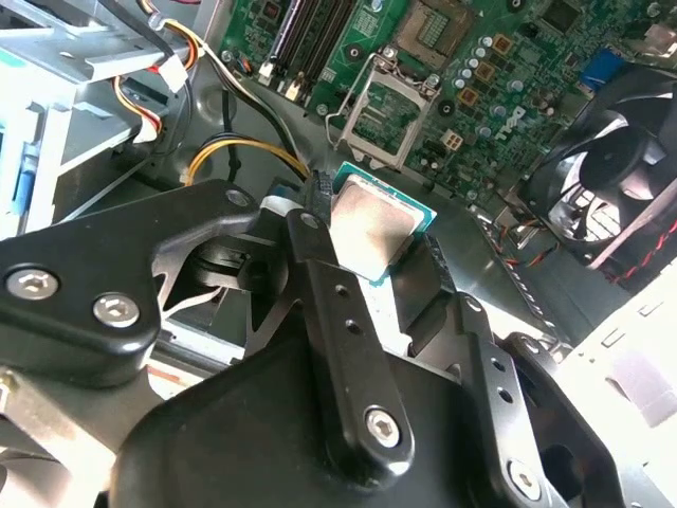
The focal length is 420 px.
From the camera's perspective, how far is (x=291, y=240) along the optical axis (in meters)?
0.104

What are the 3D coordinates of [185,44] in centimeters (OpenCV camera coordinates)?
(-9.4, -12.7, 25.7)

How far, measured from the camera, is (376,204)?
146 millimetres

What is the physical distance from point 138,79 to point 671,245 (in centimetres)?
32.7

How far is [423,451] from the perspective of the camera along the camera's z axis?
0.072 meters

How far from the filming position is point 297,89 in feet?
0.903

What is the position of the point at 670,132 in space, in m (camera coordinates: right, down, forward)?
(0.157, -0.055, 0.195)

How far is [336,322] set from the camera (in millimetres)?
80

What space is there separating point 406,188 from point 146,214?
0.255 m

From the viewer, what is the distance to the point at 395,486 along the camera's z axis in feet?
0.210

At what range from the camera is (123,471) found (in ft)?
0.173

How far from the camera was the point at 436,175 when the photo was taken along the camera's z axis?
318mm

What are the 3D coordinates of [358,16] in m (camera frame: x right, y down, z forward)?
(0.013, -0.151, 0.268)

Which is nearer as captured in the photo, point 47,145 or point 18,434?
point 18,434

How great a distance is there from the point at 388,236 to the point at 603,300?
0.128m

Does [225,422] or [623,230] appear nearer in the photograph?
[225,422]

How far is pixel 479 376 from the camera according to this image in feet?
0.291

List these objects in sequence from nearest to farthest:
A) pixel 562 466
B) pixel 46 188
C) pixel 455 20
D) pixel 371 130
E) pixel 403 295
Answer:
pixel 562 466 < pixel 403 295 < pixel 46 188 < pixel 455 20 < pixel 371 130

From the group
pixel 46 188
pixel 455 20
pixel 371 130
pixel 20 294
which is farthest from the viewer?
pixel 371 130

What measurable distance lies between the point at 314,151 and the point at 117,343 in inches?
10.79

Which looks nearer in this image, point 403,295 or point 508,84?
point 403,295

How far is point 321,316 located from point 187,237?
0.112 feet

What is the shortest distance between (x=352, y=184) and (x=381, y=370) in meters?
0.080
